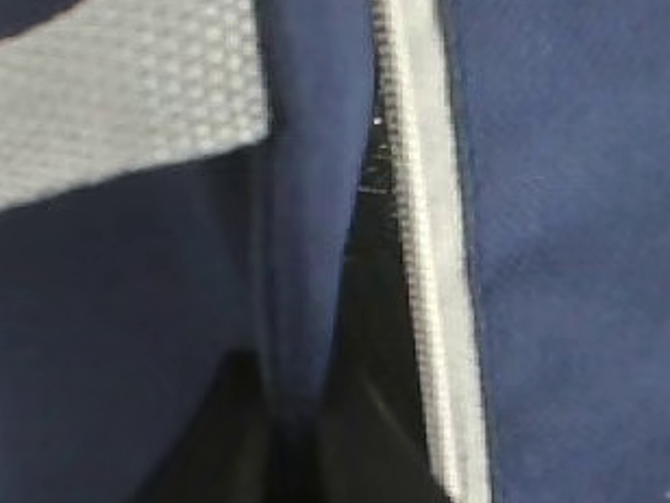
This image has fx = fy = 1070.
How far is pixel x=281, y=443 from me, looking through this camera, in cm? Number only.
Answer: 10.8
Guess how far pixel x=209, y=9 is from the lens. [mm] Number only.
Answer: 88
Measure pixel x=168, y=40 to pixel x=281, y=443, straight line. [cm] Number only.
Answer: 4.2
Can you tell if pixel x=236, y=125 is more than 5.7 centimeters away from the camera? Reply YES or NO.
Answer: YES
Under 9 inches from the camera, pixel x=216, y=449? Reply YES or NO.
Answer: YES
